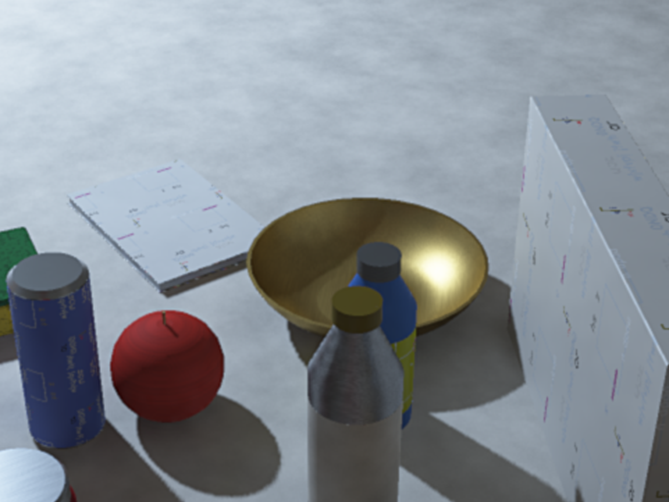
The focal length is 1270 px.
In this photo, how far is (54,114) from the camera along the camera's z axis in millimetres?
1310

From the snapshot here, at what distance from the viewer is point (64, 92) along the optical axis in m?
1.35

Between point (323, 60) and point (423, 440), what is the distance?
2.101ft

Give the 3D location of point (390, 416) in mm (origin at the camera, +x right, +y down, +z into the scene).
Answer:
(33, 99, 763)

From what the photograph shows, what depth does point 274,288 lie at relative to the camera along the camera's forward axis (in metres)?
1.02

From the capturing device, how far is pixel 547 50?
145.8 cm

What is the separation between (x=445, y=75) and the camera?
1.40m

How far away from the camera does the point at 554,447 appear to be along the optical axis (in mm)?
875

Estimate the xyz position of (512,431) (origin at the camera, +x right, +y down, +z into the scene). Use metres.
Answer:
(0.127, 0.129, 0.905)

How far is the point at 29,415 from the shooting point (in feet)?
2.88

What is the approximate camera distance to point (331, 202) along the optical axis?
42.70 inches

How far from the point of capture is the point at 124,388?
0.88 m

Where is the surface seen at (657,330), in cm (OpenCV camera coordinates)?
(16.9, 4.2, 66.4)

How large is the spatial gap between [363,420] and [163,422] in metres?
0.20
